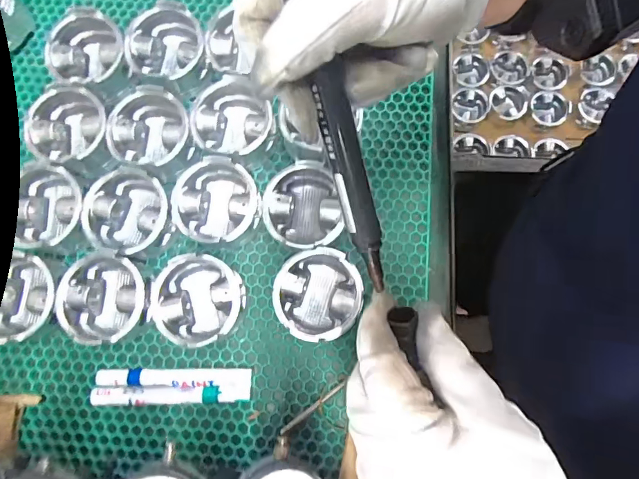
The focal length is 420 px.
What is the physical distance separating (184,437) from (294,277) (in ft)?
0.610

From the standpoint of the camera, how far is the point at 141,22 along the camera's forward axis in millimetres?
418

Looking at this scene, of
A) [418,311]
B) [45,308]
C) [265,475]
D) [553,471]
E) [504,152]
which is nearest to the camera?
[553,471]

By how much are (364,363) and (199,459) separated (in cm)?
27.7

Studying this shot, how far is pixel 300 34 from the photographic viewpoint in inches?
5.70

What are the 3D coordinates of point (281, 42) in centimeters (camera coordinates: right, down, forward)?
(-1.3, -6.8, 14.6)

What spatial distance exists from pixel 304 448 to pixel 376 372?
244 millimetres

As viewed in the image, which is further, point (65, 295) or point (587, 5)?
point (65, 295)

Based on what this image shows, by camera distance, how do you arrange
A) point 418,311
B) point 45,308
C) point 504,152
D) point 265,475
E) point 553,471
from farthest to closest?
point 504,152, point 45,308, point 265,475, point 418,311, point 553,471

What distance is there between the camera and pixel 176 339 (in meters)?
0.370

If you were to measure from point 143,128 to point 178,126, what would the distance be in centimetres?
4.3

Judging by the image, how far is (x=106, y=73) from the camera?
0.417m

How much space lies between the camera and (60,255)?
428mm

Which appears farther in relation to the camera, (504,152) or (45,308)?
(504,152)

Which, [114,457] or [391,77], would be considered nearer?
[391,77]

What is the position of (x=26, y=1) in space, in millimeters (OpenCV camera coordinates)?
(-340, -277, 489)

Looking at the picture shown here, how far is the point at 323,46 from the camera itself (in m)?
0.147

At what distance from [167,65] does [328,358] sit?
358 mm

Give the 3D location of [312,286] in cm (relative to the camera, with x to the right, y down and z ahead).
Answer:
(-0.7, 4.6, 40.8)

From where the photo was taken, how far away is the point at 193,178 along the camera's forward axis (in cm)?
40.1

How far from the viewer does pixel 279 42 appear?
14.6cm

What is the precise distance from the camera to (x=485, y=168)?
548 millimetres

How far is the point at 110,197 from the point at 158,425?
221 mm
